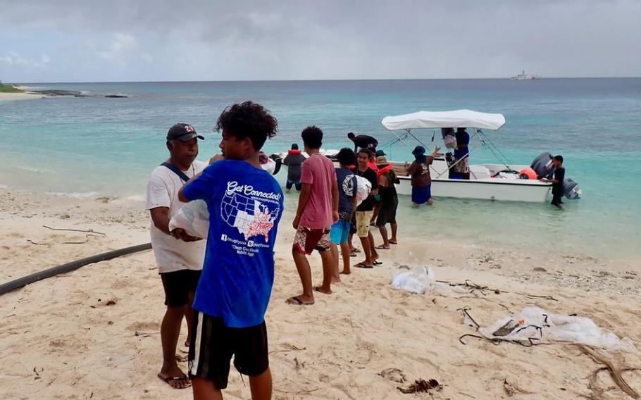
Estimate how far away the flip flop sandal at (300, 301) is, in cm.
521.5
